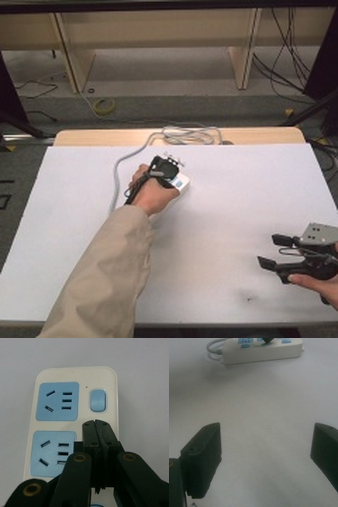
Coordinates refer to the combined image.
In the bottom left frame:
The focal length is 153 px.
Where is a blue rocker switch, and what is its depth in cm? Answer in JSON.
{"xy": [98, 400], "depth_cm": 11.9}
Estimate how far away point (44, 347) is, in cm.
17.9
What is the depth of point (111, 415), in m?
0.116
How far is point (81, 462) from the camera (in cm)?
6.8
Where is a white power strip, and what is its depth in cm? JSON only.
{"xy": [74, 419], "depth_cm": 11.8}
